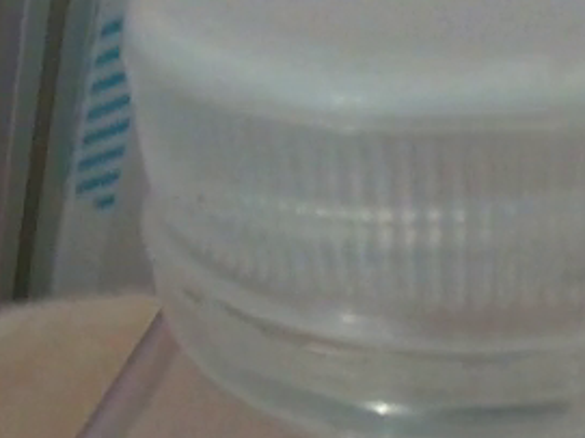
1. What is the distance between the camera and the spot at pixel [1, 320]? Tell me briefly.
0.249 meters or so.
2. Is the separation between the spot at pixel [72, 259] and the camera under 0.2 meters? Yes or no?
No.
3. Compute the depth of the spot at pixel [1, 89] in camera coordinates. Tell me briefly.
Somewhere near 0.342 meters.
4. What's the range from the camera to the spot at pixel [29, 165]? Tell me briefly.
0.366 meters, roughly.
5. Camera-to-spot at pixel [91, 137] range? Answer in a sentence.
Its depth is about 0.362 meters.
